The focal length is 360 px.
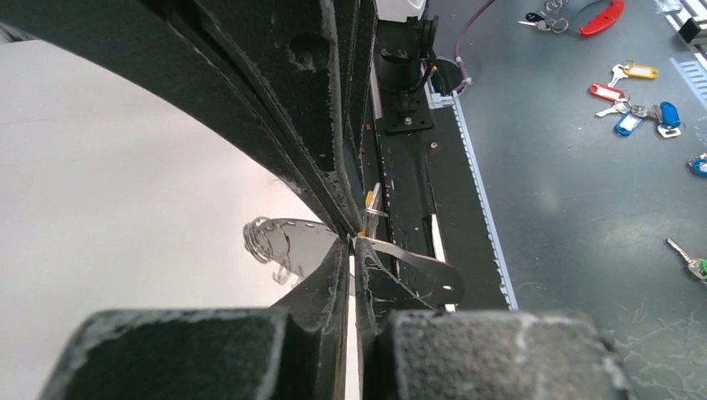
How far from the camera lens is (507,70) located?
22.43 inches

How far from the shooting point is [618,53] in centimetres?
56.6

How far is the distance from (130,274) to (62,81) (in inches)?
17.46

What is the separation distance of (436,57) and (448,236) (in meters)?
0.317

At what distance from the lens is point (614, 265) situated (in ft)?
1.350

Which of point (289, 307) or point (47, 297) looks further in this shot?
point (47, 297)

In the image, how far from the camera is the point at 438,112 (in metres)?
0.535

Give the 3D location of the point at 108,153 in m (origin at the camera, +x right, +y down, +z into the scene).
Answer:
(-0.390, -0.076, 0.561)

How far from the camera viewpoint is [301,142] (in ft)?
0.286

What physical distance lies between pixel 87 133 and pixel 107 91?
9.5 centimetres

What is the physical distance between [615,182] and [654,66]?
23.9 centimetres

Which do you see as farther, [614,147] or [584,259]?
[614,147]

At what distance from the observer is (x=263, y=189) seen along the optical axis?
507mm

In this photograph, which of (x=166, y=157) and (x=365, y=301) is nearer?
(x=365, y=301)

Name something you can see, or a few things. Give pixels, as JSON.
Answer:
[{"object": "yellow-orange key", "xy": [369, 200]}, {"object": "flat grey keyring", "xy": [293, 243]}]

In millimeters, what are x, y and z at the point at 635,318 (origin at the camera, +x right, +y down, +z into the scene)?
(303, 127, 383)

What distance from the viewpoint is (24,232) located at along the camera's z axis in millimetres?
506

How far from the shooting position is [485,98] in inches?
21.45
